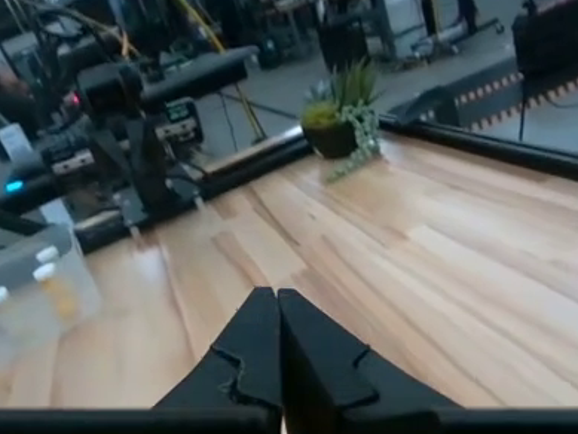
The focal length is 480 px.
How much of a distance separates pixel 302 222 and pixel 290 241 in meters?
0.044

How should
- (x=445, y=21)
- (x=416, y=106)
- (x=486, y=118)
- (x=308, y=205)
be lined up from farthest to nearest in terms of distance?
(x=445, y=21)
(x=486, y=118)
(x=416, y=106)
(x=308, y=205)

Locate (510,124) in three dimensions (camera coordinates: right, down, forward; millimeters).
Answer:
(1367, -578, 3191)

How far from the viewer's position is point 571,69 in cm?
371.4

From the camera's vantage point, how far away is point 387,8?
4.735m

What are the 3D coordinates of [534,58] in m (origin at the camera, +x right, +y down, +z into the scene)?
(1.794, -1.169, 3.799)

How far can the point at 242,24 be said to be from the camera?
4368mm

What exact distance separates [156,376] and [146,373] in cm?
1.3

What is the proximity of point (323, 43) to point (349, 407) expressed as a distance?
4.891m

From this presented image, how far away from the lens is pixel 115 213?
0.772m

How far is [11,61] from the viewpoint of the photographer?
364.6 cm

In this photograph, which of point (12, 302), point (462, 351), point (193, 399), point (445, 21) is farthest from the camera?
point (445, 21)

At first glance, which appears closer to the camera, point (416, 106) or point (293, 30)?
point (416, 106)

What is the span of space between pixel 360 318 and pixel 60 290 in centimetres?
32.8

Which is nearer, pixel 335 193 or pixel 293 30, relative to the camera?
pixel 335 193

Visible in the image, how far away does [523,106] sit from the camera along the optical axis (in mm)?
3370

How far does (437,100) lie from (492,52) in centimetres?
429.0

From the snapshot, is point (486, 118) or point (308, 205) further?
point (486, 118)

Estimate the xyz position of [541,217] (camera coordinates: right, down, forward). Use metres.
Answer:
(0.226, 0.001, 0.464)

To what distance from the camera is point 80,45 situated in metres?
0.549

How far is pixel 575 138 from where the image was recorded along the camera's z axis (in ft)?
9.116

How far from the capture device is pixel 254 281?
0.501 meters

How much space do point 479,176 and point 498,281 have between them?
20.7 centimetres
